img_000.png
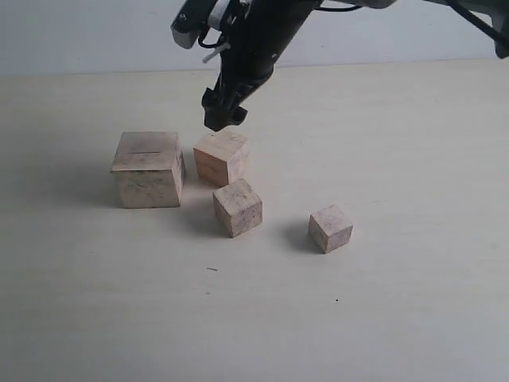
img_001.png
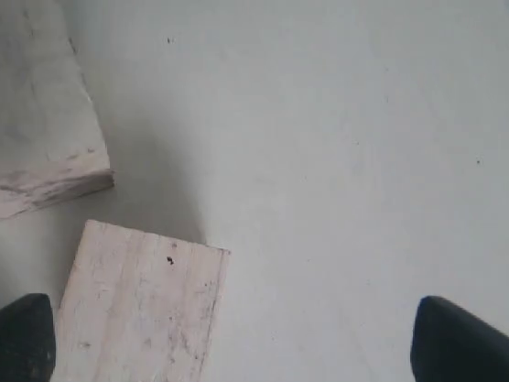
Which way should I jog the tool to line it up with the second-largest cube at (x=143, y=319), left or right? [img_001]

Left.

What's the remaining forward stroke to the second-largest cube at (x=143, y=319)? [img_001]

~0.037 metres.

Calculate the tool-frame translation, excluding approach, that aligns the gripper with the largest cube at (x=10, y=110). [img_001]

Left: 0.077 metres / up: 0.046 metres.

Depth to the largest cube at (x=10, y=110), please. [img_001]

~0.160 metres.

